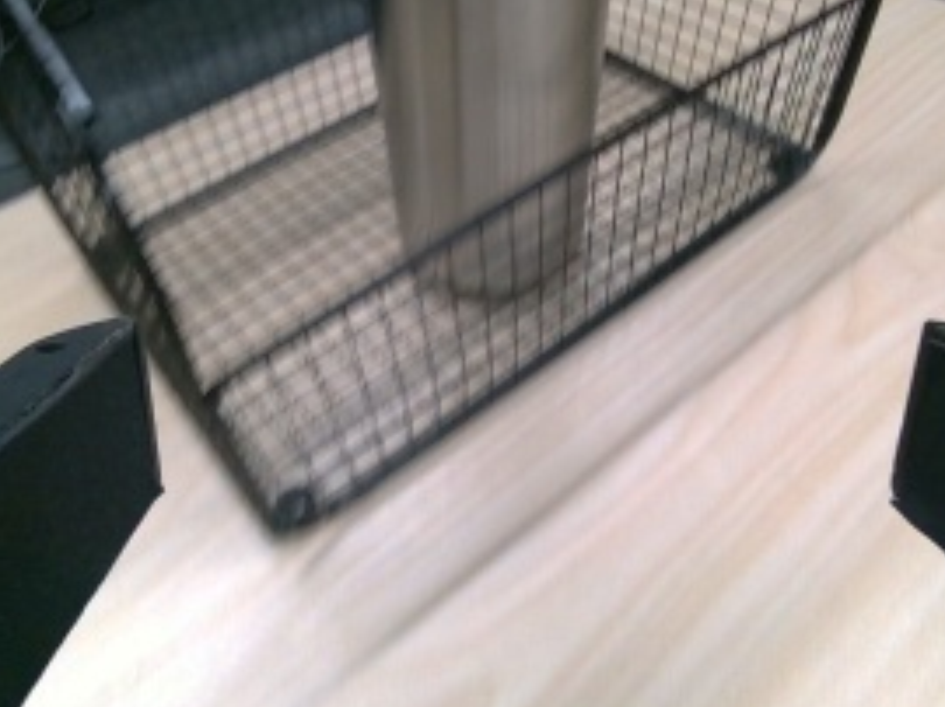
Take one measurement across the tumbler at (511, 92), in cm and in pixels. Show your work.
Physical size ~ 8.3 cm
Endpoints: (379, 92), (596, 92)
Apparent size = 596 - 379 = 217 px
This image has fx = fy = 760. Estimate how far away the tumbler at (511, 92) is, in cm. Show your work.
Distance = focal length * physical size / apparent size = 760 * 8.3 / 217 = 29.1 cm
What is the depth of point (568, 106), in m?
0.286
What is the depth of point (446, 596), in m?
0.258
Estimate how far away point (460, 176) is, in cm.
29.7
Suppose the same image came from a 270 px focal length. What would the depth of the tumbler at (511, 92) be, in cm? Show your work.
Distance = focal length * physical size / apparent size = 270 * 8.3 / 217 = 10.3 cm
